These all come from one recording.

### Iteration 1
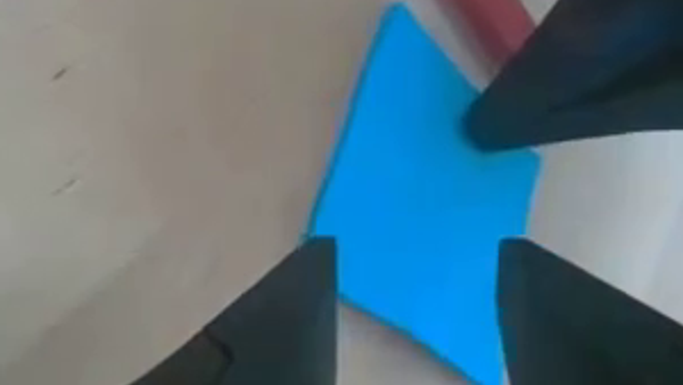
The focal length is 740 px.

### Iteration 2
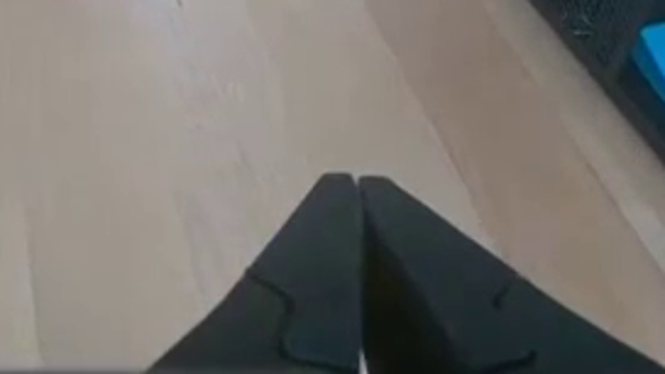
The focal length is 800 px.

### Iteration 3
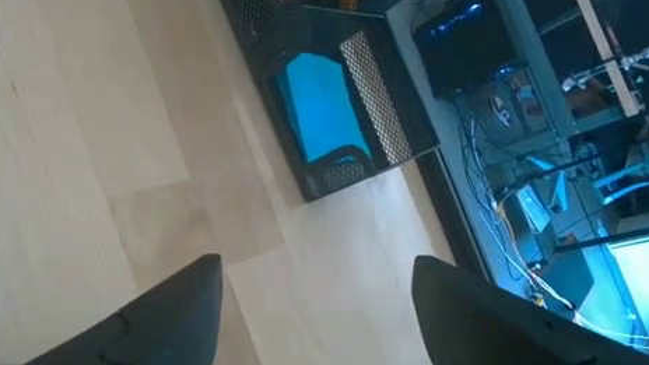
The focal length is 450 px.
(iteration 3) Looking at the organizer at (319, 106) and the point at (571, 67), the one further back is the point at (571, 67).
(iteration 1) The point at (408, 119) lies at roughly 19.1 cm from the camera.
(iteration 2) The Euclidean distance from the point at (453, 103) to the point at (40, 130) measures 14.7 cm.
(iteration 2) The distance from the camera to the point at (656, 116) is 29.2 cm.
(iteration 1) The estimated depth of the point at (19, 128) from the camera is 12.0 cm.
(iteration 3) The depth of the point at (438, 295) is 9.4 cm.
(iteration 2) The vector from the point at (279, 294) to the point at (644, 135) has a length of 25.3 cm.
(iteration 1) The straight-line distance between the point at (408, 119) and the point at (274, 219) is 5.3 cm.
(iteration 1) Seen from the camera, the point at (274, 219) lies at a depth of 15.7 cm.
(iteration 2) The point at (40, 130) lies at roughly 26.2 cm from the camera.
